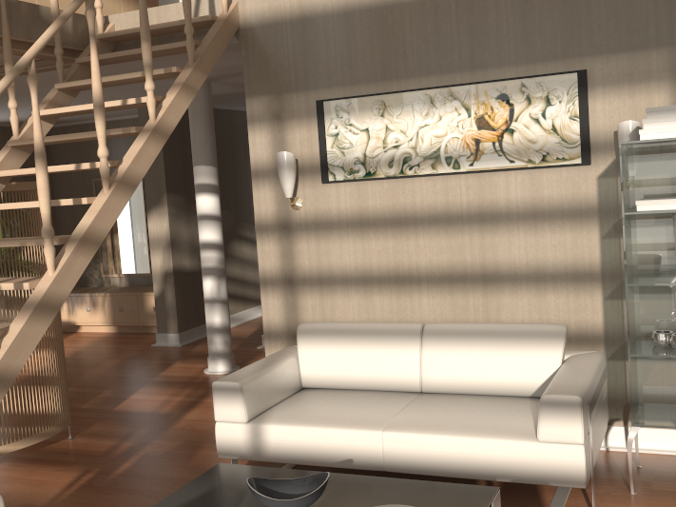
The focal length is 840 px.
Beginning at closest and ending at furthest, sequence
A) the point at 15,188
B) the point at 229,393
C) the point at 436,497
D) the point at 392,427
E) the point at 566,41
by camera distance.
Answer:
1. the point at 436,497
2. the point at 392,427
3. the point at 229,393
4. the point at 566,41
5. the point at 15,188

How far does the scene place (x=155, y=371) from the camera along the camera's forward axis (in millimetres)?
7178

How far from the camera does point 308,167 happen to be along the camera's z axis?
5.04 m

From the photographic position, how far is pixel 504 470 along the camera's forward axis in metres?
3.62

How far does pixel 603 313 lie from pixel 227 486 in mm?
2198

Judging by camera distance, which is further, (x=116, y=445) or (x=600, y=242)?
(x=116, y=445)

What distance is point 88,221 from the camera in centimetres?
382

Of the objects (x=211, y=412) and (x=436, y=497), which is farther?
(x=211, y=412)

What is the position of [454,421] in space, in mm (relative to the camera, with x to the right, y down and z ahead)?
(528, 761, 3835)

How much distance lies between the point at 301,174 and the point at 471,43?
1.25 m

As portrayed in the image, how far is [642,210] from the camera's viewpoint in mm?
3803

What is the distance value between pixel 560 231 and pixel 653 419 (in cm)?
109

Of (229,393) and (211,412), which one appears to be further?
(211,412)

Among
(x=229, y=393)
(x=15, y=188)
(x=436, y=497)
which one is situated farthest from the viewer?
(x=15, y=188)

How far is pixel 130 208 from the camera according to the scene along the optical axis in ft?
31.6

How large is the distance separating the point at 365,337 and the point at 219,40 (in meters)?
1.92

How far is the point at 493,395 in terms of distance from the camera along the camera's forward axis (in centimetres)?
423

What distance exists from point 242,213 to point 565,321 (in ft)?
18.1

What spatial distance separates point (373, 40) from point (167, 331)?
446cm

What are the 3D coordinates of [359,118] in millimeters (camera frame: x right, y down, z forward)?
(126, -780, 4866)

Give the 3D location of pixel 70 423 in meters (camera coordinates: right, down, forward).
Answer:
(-1.70, 1.08, 5.32)

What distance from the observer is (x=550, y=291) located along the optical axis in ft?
15.0

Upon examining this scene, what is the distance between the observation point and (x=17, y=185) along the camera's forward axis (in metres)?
4.86
